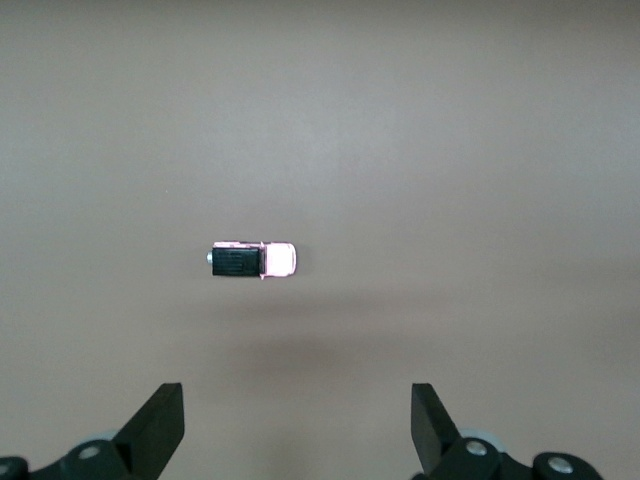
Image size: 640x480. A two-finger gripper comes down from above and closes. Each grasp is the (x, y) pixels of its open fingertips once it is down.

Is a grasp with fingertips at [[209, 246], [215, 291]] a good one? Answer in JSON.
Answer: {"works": false, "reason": "slips"}

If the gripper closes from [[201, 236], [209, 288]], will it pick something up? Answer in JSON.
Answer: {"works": false, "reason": "slips"}

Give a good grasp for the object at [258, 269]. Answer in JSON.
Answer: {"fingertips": [[253, 237], [254, 280]]}

